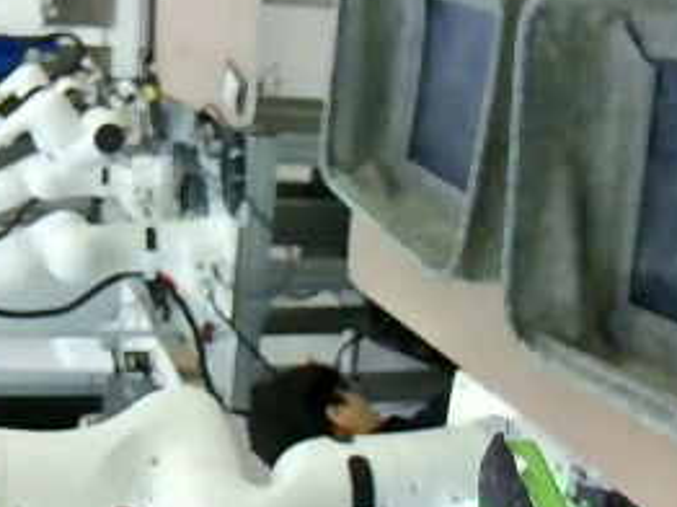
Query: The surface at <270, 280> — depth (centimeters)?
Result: around 200.8 centimeters
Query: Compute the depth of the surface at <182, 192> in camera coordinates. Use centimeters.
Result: around 211.8 centimeters
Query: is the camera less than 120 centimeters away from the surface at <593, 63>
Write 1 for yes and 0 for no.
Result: 1
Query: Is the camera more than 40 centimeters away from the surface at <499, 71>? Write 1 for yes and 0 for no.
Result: 1
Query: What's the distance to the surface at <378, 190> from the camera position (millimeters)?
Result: around 904 millimeters
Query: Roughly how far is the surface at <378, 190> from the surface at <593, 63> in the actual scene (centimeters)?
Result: around 34.7 centimeters
